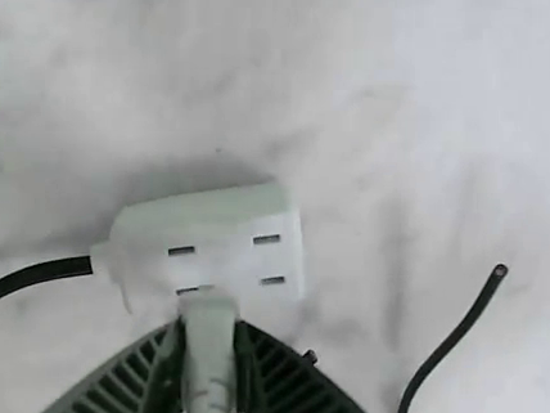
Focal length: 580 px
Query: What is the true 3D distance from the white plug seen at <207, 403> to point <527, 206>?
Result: approximately 13.6 cm
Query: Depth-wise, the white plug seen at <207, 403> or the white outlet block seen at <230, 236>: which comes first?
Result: the white plug
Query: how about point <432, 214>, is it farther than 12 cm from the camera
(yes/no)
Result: yes
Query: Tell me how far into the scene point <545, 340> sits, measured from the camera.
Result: approximately 22.2 cm
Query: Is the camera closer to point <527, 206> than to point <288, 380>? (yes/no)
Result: no
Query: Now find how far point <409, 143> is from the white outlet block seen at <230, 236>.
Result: approximately 6.2 cm
